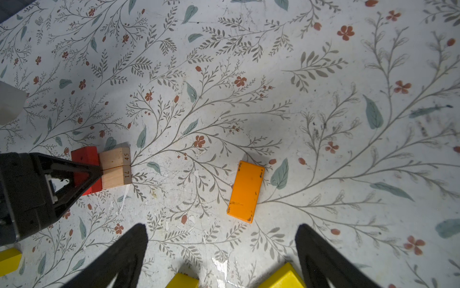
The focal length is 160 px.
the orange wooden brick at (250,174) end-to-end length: 57 millimetres.
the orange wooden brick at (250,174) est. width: 28 millimetres.
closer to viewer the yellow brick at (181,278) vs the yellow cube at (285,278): The yellow cube.
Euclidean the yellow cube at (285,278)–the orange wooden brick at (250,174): 97 millimetres.
